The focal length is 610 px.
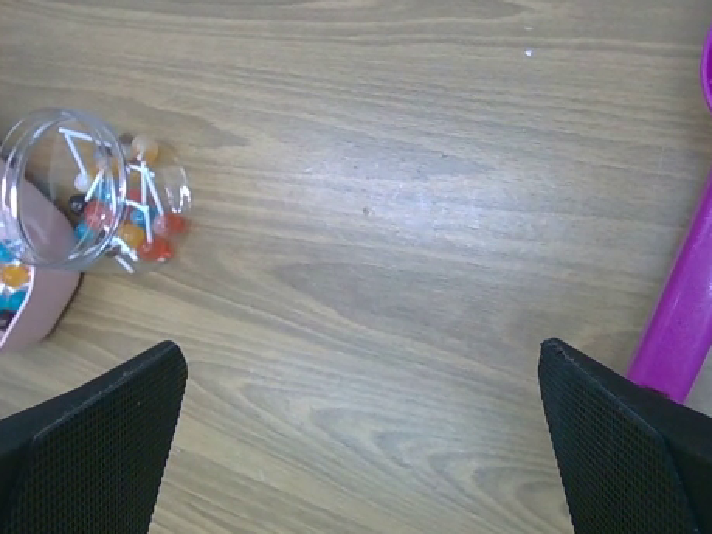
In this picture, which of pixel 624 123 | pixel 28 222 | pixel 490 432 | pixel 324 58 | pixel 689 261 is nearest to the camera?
pixel 689 261

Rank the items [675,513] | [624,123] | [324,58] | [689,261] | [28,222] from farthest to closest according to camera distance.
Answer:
[28,222], [324,58], [624,123], [689,261], [675,513]

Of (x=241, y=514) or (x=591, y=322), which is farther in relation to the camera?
(x=241, y=514)

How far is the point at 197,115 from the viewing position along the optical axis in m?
0.350

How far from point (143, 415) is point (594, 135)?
0.693 feet

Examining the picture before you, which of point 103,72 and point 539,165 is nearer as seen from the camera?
point 539,165

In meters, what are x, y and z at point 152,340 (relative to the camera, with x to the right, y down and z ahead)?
(-0.118, 0.043, 0.358)

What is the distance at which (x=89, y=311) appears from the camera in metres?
0.383

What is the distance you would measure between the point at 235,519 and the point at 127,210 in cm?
18.0

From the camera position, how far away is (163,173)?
1.178ft

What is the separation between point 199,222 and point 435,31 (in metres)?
0.163

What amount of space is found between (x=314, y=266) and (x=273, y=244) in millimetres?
27

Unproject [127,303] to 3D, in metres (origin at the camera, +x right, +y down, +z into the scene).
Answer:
(-0.136, 0.022, 0.368)

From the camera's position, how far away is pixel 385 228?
29.5 centimetres

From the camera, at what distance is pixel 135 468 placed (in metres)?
0.121

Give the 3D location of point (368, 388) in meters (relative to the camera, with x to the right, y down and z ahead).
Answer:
(0.006, 0.059, 0.296)

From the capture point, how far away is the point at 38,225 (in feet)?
1.152

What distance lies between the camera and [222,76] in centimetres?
34.3

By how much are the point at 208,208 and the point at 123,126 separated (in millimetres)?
85

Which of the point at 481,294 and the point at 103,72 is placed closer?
the point at 481,294

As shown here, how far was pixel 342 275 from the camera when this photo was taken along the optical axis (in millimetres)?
305

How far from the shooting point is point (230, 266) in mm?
336

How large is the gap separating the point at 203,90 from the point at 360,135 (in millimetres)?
105
